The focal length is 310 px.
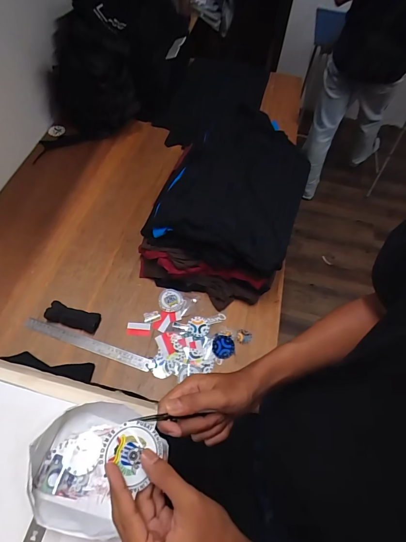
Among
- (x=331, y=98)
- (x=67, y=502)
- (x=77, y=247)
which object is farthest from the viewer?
(x=331, y=98)

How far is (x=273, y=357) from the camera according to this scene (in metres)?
0.428

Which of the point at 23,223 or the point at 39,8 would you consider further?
the point at 39,8

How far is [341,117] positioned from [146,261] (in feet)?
5.028

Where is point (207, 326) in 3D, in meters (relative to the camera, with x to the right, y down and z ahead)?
(0.012, 0.139, 0.789)

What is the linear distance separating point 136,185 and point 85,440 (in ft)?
2.473

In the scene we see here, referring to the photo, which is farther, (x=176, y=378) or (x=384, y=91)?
(x=384, y=91)

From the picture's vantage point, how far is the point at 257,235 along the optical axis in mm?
755

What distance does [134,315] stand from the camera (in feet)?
2.615

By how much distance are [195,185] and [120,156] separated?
0.334 meters

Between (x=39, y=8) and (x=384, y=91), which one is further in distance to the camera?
(x=384, y=91)

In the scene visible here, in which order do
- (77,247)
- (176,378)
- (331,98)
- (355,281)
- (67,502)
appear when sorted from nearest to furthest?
(67,502) < (176,378) < (77,247) < (331,98) < (355,281)

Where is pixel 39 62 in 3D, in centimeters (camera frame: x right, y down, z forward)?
(-53.8, -68.7, 103.6)

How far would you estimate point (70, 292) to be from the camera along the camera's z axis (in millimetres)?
807

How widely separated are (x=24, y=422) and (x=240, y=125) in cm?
96.1

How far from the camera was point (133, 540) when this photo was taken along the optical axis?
277 mm

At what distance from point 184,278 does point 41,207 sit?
50.0 cm

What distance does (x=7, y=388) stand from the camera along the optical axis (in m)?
0.533

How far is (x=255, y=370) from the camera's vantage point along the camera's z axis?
1.346 feet

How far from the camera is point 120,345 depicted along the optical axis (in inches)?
30.15

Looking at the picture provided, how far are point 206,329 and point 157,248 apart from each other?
23.5cm

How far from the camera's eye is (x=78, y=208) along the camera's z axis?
3.141 feet

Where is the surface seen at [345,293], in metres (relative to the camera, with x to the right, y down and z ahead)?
(0.801, 0.127, 1.769)
